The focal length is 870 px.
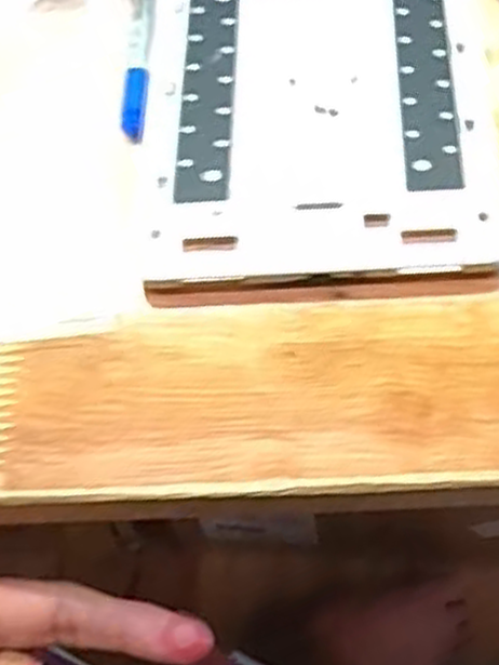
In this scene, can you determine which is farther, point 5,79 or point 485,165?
point 5,79

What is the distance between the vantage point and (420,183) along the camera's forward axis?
0.295 metres

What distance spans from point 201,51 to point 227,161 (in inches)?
2.27

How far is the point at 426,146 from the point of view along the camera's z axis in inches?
11.98

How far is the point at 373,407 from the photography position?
10.16 inches

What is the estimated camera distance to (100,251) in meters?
0.301

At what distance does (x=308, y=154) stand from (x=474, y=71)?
2.85 inches

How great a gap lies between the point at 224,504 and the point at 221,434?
0.021 meters

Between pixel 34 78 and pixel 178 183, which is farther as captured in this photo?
pixel 34 78

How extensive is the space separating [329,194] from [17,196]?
4.28 inches

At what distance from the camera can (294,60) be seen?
1.099ft

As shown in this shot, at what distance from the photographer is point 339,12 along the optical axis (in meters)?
0.344

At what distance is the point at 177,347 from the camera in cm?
27.9

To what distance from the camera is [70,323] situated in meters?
0.288

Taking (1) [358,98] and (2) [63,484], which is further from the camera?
(1) [358,98]

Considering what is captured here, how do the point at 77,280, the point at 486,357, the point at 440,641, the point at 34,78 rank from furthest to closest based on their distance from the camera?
the point at 440,641 → the point at 34,78 → the point at 77,280 → the point at 486,357

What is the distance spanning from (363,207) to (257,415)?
8.3 cm

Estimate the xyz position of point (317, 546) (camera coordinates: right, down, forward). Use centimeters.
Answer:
(6.5, 20.6, 81.7)

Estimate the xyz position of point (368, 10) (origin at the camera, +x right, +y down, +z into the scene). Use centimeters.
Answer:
(4.7, -12.1, 34.2)

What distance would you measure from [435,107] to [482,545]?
1.693ft

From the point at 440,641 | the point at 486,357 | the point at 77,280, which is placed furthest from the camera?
the point at 440,641

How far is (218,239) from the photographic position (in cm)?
29.9

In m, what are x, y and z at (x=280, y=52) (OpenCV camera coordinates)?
(0.013, -0.103, 0.338)
